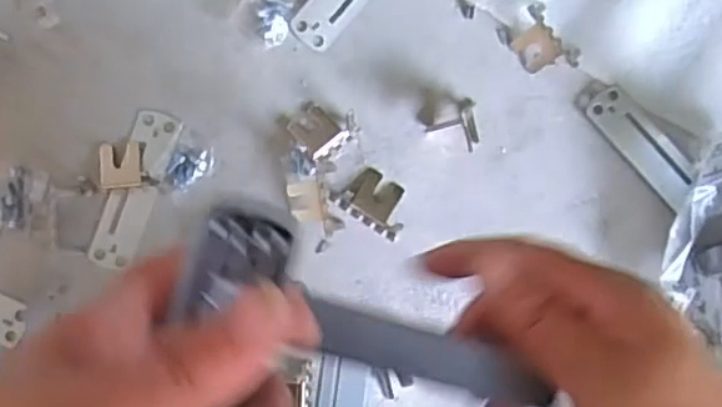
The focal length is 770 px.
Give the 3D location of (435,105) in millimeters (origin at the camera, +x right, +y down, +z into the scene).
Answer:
(45, -60, 469)

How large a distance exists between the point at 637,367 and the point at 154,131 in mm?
299

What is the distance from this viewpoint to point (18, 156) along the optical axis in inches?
17.30

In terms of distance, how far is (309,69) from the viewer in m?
0.458

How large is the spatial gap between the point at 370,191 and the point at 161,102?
0.136m

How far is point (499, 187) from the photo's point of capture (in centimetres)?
47.2

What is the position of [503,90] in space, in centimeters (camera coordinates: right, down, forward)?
(8.6, -6.9, 47.2)

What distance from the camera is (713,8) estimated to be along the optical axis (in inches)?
18.62

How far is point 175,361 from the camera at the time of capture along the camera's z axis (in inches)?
7.28

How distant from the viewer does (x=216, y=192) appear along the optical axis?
1.471 feet

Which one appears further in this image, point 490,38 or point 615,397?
point 490,38

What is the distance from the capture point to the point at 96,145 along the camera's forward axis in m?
0.445

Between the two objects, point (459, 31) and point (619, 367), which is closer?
point (619, 367)

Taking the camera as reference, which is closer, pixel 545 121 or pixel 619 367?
pixel 619 367

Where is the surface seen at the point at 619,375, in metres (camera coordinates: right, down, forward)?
(0.085, 0.056, 0.265)

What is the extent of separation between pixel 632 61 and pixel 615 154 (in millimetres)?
57

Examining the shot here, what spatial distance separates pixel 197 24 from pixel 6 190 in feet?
0.485

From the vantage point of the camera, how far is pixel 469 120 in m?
0.469

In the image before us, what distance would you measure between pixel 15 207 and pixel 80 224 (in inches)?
1.61

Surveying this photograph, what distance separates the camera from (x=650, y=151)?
1.582 feet

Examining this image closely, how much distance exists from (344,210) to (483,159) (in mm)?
89
